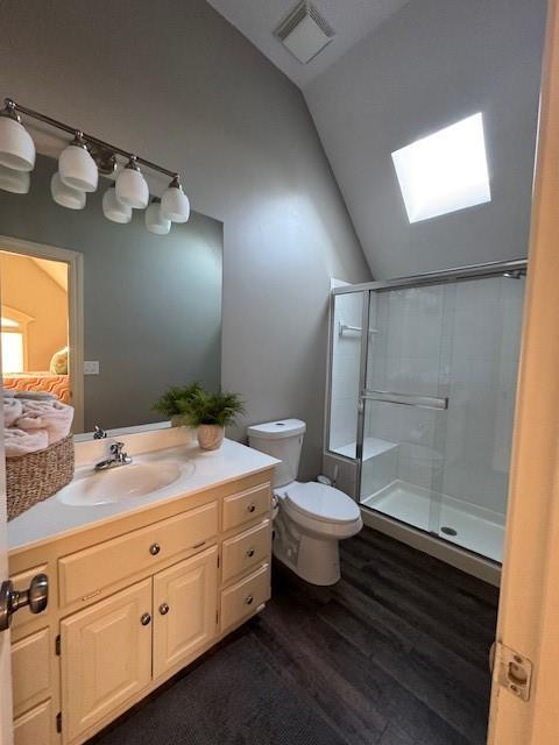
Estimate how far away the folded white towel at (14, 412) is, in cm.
99.5
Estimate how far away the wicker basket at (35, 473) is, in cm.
102.1
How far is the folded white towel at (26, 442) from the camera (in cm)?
97.1
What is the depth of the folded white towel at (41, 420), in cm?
107.5
